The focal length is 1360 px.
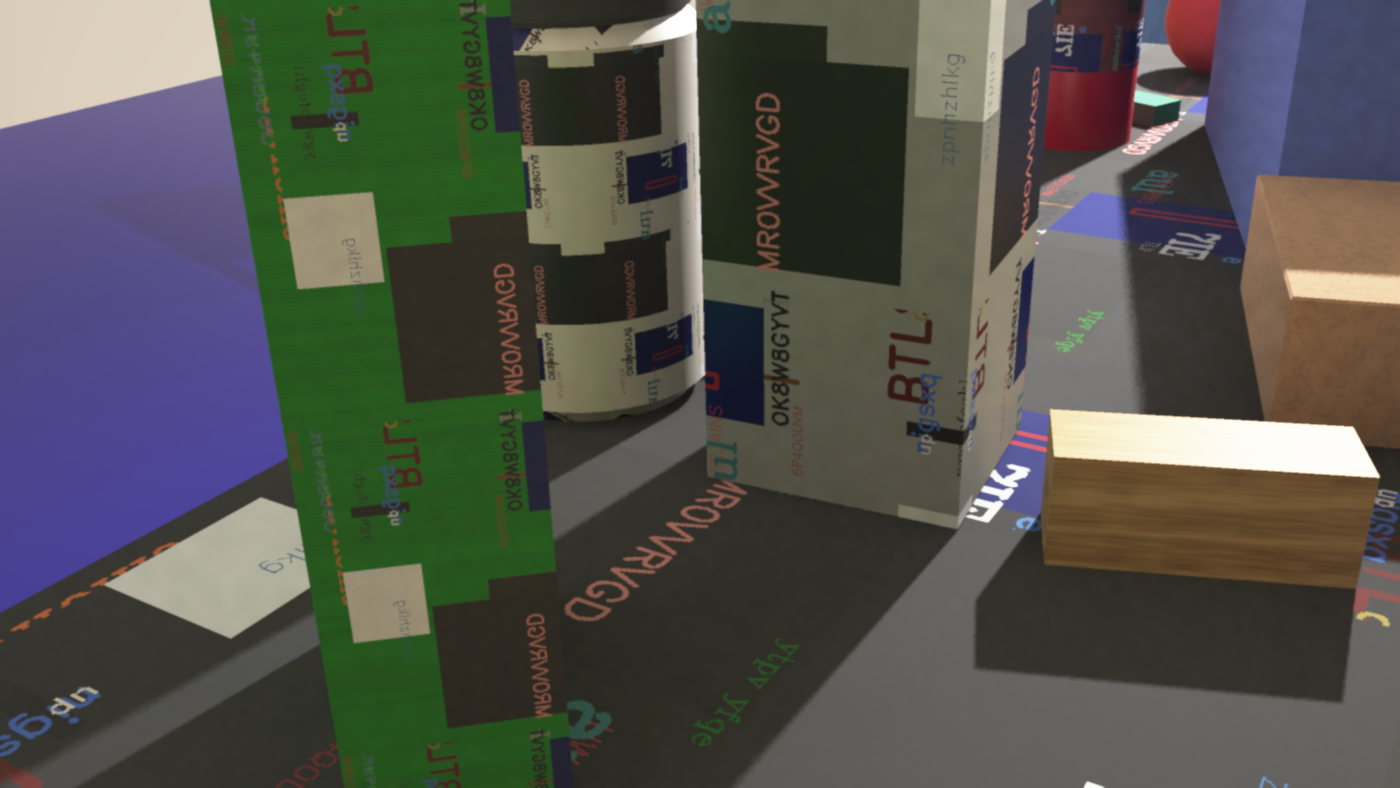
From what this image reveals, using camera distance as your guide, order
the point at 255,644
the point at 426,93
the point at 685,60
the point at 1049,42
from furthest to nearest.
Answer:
the point at 685,60 > the point at 1049,42 > the point at 255,644 > the point at 426,93

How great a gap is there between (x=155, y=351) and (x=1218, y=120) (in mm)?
2512

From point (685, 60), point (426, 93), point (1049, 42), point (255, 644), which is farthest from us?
point (685, 60)

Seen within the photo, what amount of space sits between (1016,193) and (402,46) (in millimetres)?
205

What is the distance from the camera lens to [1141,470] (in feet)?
1.083

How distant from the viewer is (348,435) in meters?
0.220

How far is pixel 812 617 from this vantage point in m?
0.327

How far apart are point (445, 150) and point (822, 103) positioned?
0.148 metres

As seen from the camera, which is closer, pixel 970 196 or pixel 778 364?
pixel 970 196

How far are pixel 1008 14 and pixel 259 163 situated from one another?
0.625ft

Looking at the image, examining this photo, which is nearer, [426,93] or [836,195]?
[426,93]

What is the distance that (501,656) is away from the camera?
242 mm

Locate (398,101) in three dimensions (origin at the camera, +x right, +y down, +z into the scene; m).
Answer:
(-0.044, -0.043, 0.199)

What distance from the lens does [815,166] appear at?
338 mm

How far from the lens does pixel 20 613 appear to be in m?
0.337

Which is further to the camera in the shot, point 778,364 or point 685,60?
point 685,60

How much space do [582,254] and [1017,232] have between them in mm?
124

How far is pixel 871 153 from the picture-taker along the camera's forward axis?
33.1cm

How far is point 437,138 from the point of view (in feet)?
0.665

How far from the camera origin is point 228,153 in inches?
166.02

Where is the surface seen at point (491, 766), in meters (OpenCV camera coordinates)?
(-0.038, 0.069, 0.252)

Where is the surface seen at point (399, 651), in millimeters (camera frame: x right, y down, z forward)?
(-52, 45, 238)

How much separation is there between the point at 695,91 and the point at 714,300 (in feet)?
0.242
